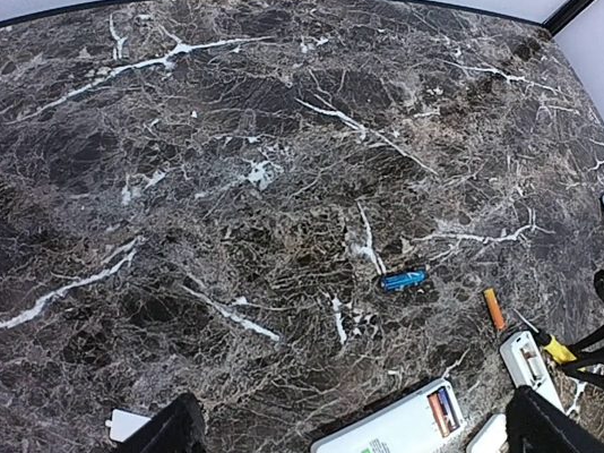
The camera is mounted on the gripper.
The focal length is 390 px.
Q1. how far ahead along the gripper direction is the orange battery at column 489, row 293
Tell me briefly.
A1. It's 24.5 cm.

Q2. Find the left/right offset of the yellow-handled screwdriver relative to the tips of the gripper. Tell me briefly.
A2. 21.2 cm right, roughly.

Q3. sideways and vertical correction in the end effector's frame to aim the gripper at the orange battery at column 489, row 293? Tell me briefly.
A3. Shift 14.1 cm right and 14.3 cm down.

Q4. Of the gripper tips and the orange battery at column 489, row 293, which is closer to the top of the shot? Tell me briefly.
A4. The orange battery at column 489, row 293 is nearer the top of the shot than the gripper tips.

